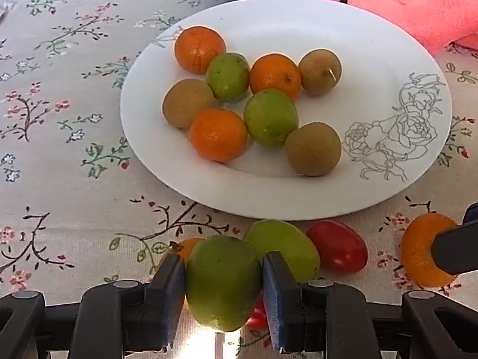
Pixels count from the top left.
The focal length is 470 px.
<question>Starting from the middle of the photo, should the arm slide left or right to avoid the white plate located at (387, 121)?</question>
<answer>left</answer>
<question>Which of the red tomato located at (339, 246) or the green fruit located at (223, 283) does not have the other one to its right, from the camera's view?</question>
<answer>the red tomato</answer>
<question>If a divider is placed between the red tomato located at (339, 246) and the green fruit located at (223, 283), on which side of it in the image does the red tomato located at (339, 246) end up, right or left?</question>
<answer>right</answer>
<question>If this photo were printed mirror-reversed across a two-page spread, which page would the white plate located at (387, 121) be on, right or left?</question>
<answer>left</answer>
